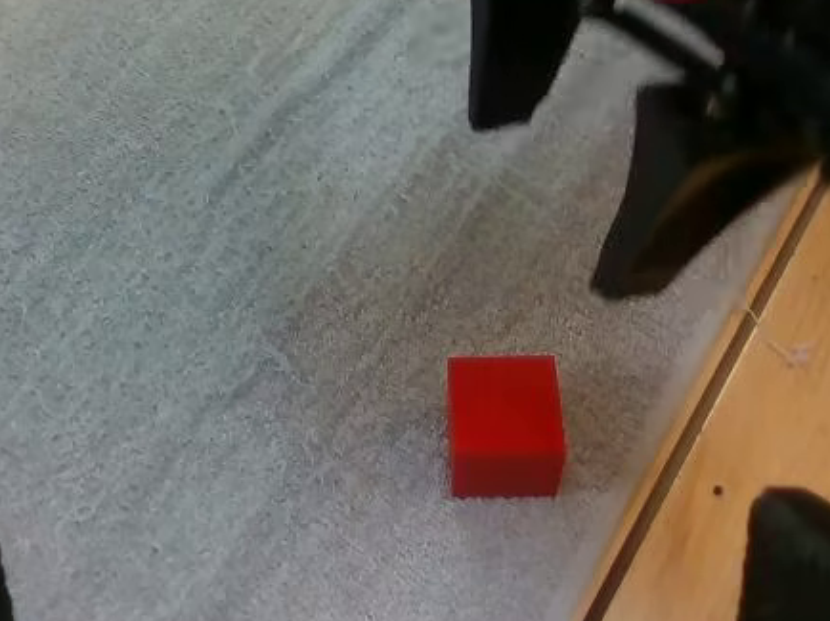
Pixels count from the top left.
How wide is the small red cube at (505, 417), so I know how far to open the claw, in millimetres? Looks like 39 millimetres.
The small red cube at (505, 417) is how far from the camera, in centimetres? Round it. Roughly 42 centimetres.
